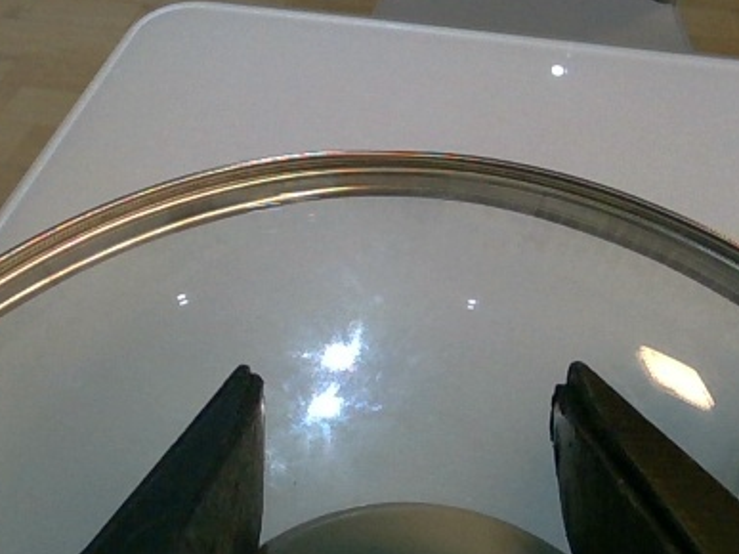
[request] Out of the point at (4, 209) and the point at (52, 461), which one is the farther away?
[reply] Measured from the camera, the farther of the point at (4, 209) and the point at (52, 461) is the point at (4, 209).
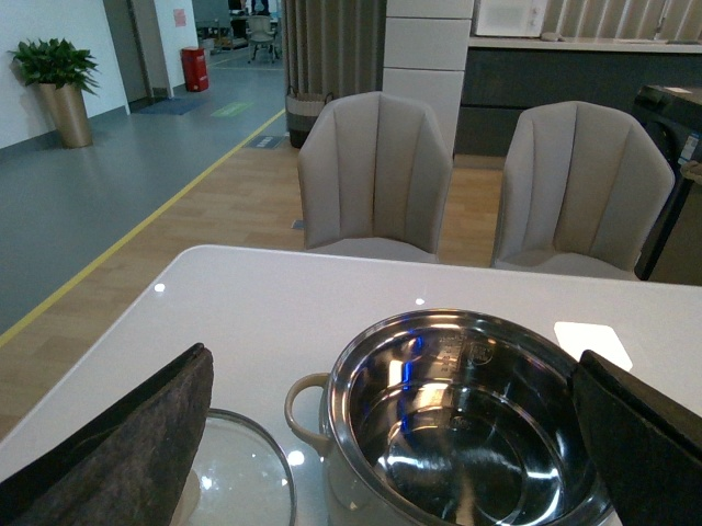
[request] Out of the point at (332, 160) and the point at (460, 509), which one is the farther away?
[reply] Measured from the camera, the farther of the point at (332, 160) and the point at (460, 509) is the point at (332, 160).
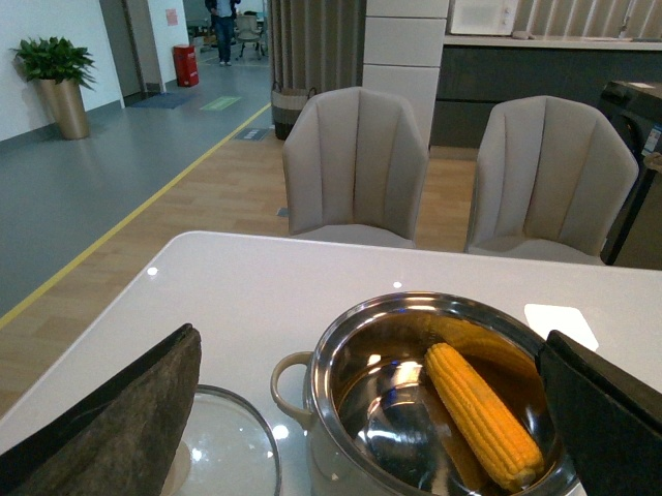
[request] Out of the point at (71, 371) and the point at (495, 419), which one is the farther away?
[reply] Measured from the camera, the farther of the point at (71, 371) and the point at (495, 419) is the point at (71, 371).
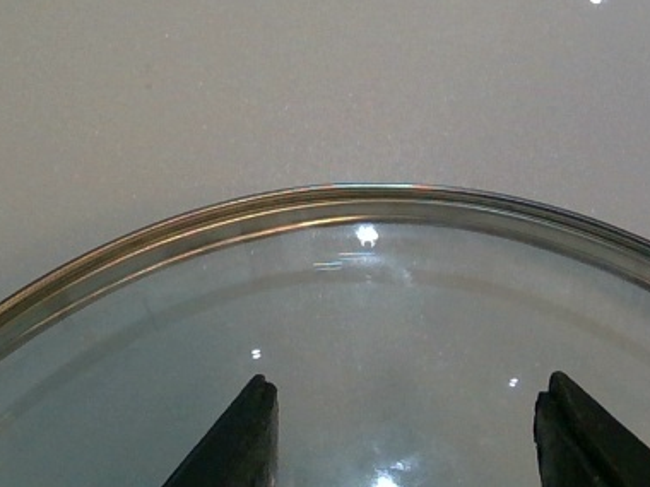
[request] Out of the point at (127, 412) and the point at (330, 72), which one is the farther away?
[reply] Measured from the camera, the farther of the point at (127, 412) and the point at (330, 72) is the point at (330, 72).
